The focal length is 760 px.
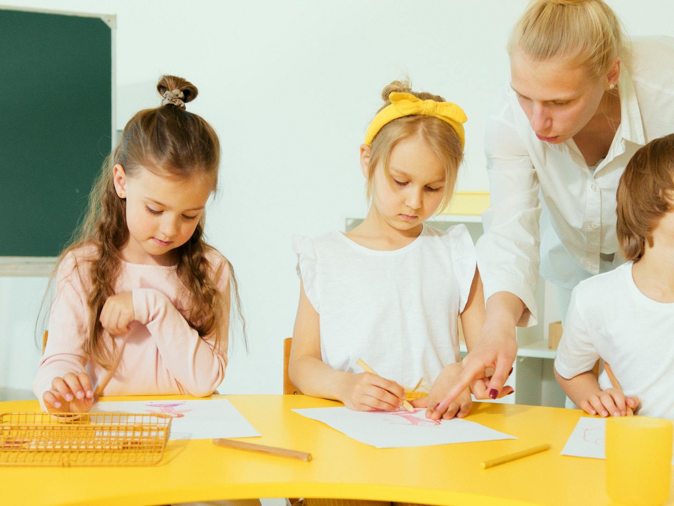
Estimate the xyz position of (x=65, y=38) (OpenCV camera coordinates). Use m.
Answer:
(-1.01, -0.80, 2.90)

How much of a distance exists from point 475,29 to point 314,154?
92 cm

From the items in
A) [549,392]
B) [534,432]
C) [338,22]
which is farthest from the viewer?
[338,22]

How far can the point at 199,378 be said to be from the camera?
4.57 ft

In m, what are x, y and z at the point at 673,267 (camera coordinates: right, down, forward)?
(0.58, 0.03, 1.29)

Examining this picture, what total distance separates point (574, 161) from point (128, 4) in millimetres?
3009

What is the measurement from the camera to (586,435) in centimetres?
100

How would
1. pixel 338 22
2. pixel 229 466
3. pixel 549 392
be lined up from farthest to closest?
pixel 338 22, pixel 549 392, pixel 229 466

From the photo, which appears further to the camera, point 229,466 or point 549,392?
point 549,392

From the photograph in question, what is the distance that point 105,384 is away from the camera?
146 cm

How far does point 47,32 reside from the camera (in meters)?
2.88

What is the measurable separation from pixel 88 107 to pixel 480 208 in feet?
4.96

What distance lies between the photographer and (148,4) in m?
3.86

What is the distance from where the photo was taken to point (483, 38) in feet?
10.2

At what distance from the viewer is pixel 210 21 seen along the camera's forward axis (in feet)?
12.3

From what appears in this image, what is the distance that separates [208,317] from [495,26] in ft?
6.79

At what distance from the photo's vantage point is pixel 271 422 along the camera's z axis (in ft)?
3.54

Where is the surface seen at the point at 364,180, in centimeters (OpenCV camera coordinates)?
(12, -32, 338)

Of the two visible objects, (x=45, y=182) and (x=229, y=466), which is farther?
(x=45, y=182)

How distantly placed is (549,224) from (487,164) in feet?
1.15

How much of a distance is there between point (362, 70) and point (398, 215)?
211cm

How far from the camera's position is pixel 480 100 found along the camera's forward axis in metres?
3.11

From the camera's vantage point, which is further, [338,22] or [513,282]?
[338,22]
